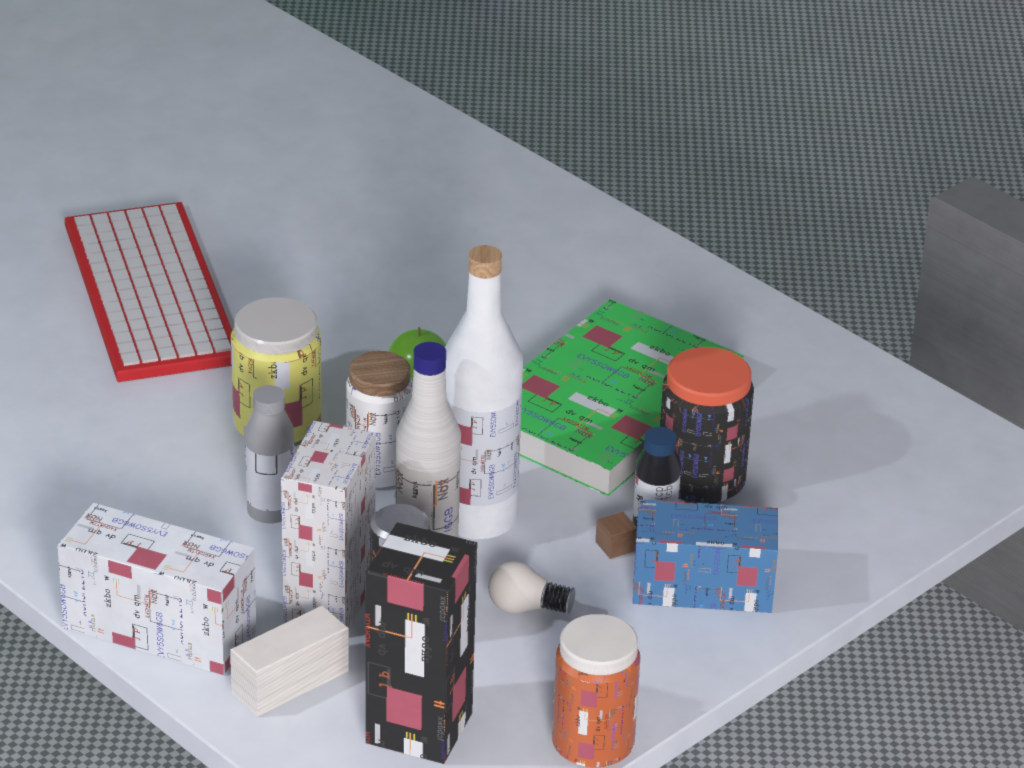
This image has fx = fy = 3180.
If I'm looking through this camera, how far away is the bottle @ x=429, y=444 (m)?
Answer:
In camera coordinates, the bottle @ x=429, y=444 has a depth of 2.92 m.
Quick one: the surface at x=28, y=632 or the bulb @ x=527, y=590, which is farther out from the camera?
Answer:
Of the bulb @ x=527, y=590 and the surface at x=28, y=632, the one sitting further away is the surface at x=28, y=632.
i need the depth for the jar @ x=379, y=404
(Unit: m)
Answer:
The distance from the camera to the jar @ x=379, y=404 is 3.03 m.
